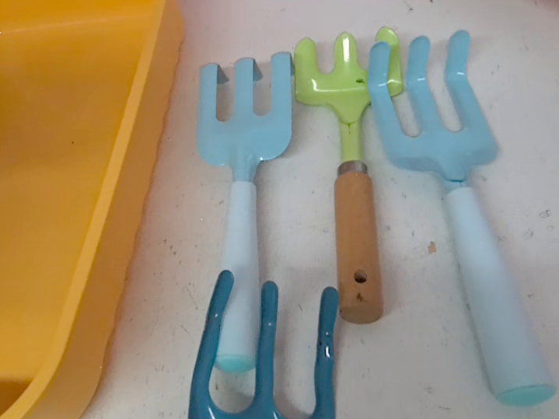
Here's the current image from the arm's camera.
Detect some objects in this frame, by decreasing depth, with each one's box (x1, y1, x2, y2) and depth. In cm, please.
1. light blue hand fork: [197, 52, 293, 372]; 33.6 cm
2. light blue hand fork: [369, 31, 555, 406]; 23.3 cm

